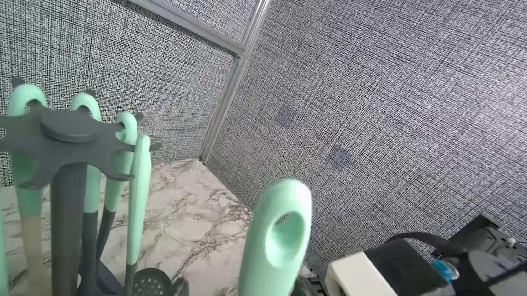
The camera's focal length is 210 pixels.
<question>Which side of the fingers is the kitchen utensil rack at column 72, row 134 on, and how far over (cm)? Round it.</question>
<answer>9 cm left.</answer>
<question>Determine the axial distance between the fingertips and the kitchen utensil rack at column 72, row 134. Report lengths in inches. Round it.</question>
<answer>2 in.</answer>
